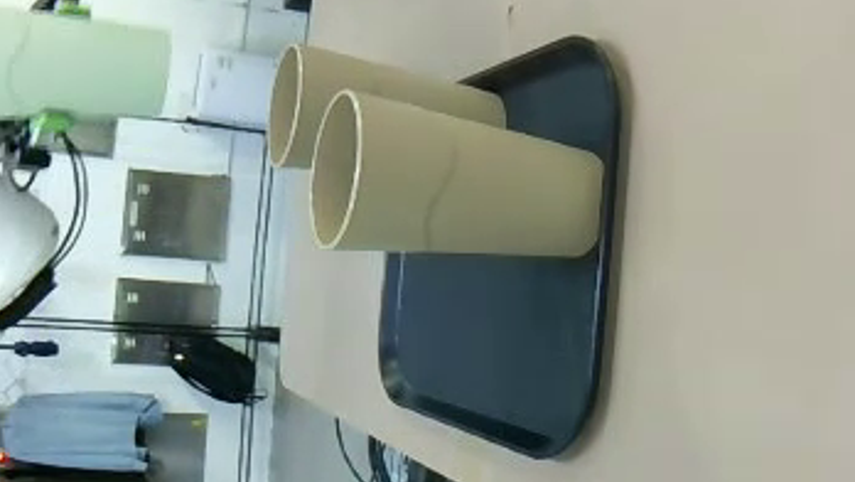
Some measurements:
* **camera range to the tray:** 633 mm
* **the tan cup located at (x=406, y=180) distance from lens:** 444 mm
* **the tan cup located at (x=406, y=180) major axis length:** 168 mm
